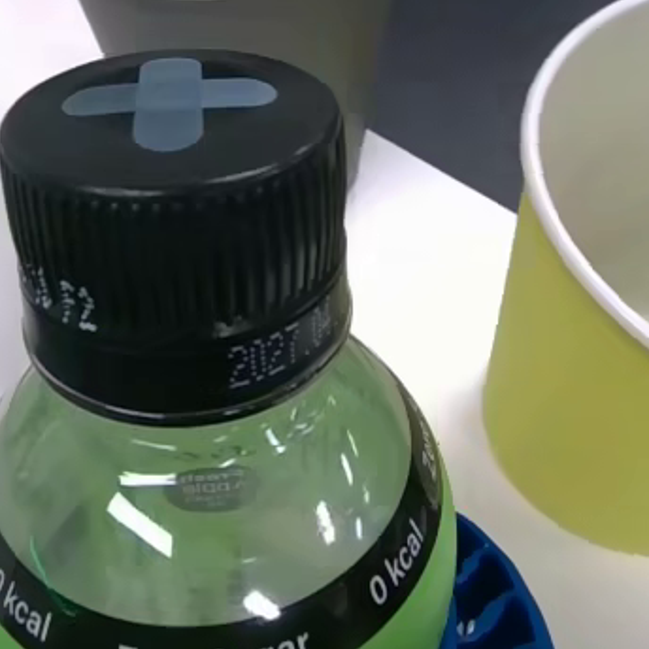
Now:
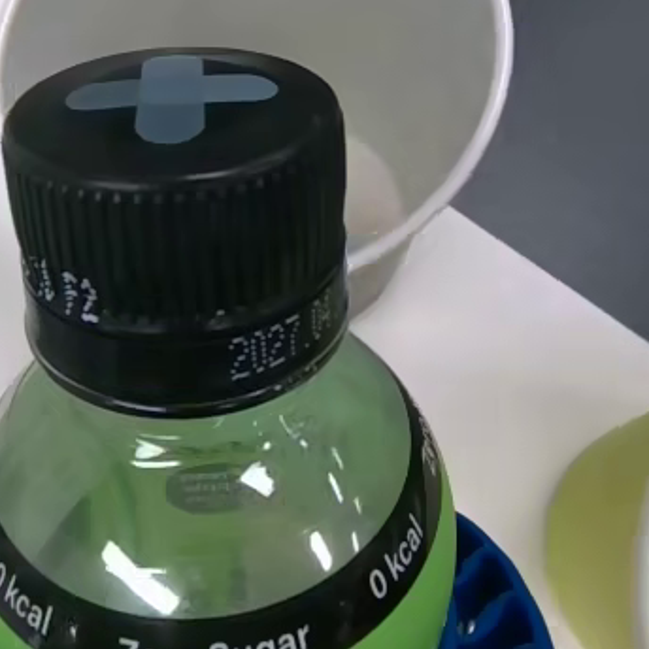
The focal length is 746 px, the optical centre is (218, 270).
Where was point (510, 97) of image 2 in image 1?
hidden
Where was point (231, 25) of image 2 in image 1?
out of view
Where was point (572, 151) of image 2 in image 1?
hidden
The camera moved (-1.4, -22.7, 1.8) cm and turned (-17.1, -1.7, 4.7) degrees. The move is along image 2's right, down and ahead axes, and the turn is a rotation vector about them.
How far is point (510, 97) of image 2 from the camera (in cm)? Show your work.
Match in image 1: hidden, so can't triangulate
Estimated depth: about 126.0 cm
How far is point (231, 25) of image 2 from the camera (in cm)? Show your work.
Match in image 1: out of view, so can't triangulate
Estimated depth: about 42.9 cm
